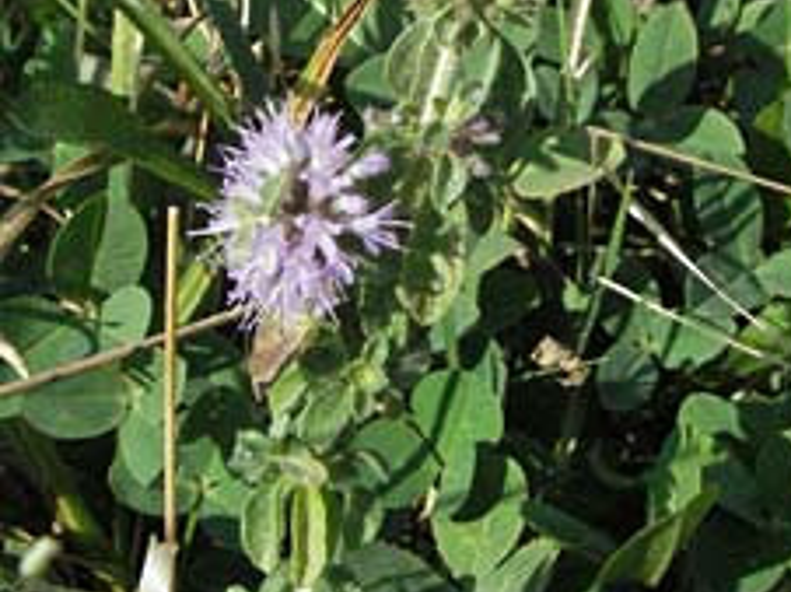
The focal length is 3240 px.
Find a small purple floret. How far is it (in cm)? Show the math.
Pixel: (295, 215)
Opposite edges: (288, 320), (316, 113)
Apparent size = √((316 − 288)² + (320 − 113)²) = 209 px
True size ≈ 2.0 cm
Depth = focal length × true size / apparent size = 3240 × 2.0 / 209 = 31.0 cm
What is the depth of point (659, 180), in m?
0.387
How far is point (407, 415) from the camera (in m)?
0.352
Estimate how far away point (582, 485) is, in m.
0.365
